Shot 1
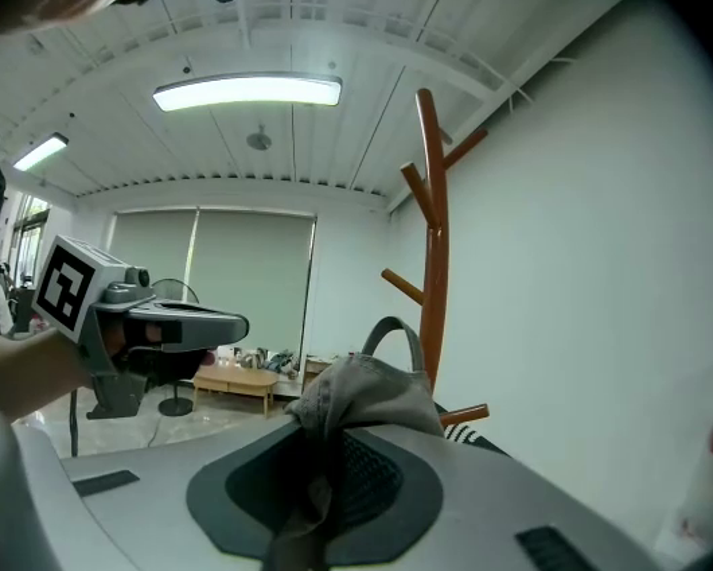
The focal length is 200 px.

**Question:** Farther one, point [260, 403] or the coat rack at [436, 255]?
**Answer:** point [260, 403]

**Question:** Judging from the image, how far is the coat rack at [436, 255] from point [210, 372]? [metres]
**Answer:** 2.43

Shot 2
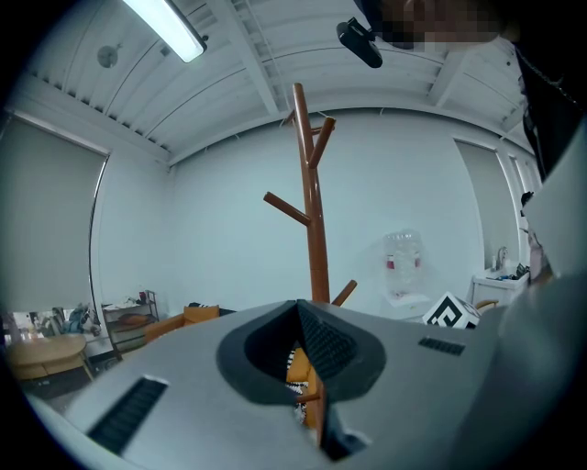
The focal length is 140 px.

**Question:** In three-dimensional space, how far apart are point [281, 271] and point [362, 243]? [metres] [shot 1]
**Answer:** 1.14

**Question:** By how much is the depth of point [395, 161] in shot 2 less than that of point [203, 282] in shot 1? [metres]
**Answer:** 1.19

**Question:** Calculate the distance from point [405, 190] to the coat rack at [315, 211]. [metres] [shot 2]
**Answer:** 1.33

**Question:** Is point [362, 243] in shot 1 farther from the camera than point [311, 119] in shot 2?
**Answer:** yes

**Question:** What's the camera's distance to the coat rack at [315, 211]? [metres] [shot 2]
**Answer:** 0.24

